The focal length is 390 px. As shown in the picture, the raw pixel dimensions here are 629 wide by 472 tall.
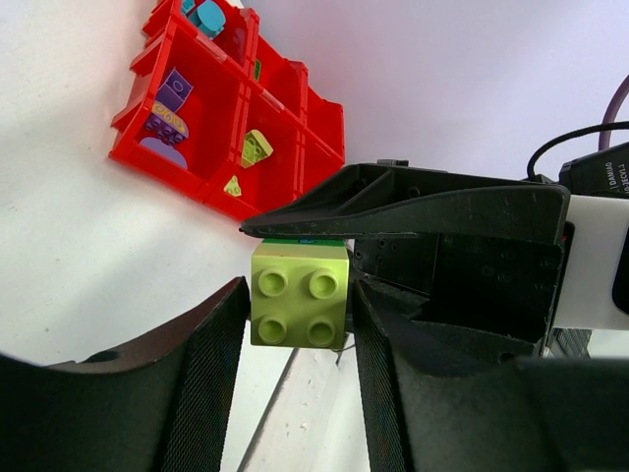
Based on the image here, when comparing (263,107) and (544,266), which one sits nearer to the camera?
(544,266)

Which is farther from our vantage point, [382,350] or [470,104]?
[470,104]

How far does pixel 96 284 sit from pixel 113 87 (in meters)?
0.235

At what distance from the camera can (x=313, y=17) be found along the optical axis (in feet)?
2.259

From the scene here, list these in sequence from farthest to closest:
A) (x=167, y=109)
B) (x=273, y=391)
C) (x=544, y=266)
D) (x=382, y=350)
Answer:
(x=273, y=391) > (x=167, y=109) > (x=544, y=266) > (x=382, y=350)

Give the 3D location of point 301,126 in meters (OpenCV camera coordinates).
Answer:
(-0.019, -0.175, 0.601)

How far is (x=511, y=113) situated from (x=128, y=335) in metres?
0.706

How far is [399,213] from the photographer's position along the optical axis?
14.9cm

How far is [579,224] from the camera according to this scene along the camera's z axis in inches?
5.82

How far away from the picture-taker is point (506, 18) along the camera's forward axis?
601 mm

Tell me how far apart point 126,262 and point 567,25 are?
709 mm

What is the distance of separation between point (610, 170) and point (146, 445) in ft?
0.723

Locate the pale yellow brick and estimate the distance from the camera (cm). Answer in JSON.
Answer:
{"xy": [299, 295], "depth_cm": 12.8}

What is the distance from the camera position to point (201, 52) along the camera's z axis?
1.557ft

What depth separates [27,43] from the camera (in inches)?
15.12

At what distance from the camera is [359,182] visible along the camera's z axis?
0.607ft

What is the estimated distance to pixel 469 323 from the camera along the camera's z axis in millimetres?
159

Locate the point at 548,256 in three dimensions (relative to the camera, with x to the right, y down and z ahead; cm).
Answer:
(9.0, 0.7, 14.6)

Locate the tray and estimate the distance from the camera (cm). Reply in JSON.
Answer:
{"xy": [139, 147], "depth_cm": 40.8}
